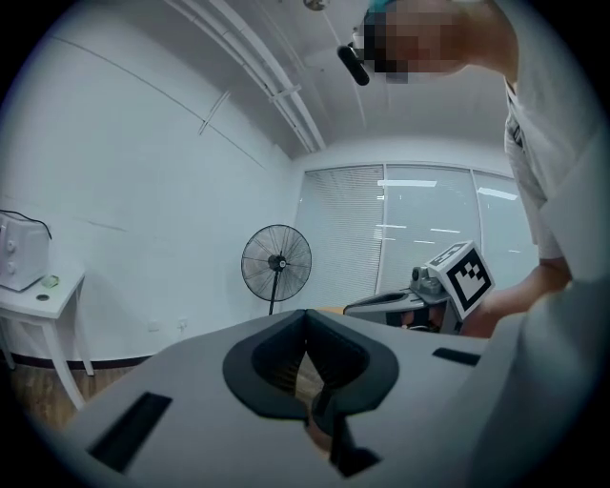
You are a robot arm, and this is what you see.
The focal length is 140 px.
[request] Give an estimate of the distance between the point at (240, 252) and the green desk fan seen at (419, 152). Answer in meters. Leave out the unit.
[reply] no green desk fan visible
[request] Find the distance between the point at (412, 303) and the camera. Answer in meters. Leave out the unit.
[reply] 0.14
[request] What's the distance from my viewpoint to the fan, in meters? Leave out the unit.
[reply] 1.51
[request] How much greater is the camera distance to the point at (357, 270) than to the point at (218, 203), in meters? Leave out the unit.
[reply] 0.27
